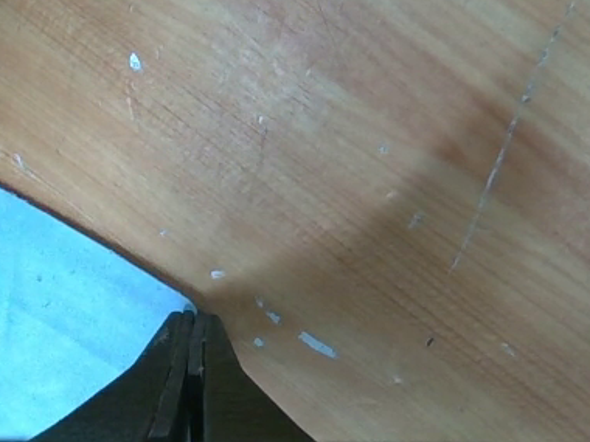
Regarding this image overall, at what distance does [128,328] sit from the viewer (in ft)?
0.51

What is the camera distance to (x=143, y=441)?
0.07m

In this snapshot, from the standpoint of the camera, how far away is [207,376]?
101 mm

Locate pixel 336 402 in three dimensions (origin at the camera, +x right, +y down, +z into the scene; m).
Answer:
(0.009, 0.040, 0.146)

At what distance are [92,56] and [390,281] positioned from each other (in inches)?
3.03

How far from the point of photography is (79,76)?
140mm

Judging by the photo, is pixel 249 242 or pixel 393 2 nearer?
pixel 393 2

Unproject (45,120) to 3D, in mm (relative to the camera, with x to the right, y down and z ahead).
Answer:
(-56, -23, 145)

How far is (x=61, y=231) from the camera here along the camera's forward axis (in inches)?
6.03

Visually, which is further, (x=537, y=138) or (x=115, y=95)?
(x=115, y=95)

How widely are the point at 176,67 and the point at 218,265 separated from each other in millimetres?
43

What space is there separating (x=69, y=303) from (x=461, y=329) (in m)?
0.09

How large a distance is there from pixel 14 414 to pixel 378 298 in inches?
4.36

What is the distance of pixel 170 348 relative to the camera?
0.376 ft

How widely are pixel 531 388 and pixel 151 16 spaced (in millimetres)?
104

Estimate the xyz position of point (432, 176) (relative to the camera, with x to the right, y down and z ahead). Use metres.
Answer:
(0.025, -0.008, 0.126)

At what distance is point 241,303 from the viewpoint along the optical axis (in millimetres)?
146

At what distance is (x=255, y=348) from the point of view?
0.15 m

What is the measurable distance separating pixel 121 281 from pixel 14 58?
0.06 meters

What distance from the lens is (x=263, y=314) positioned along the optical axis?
145mm
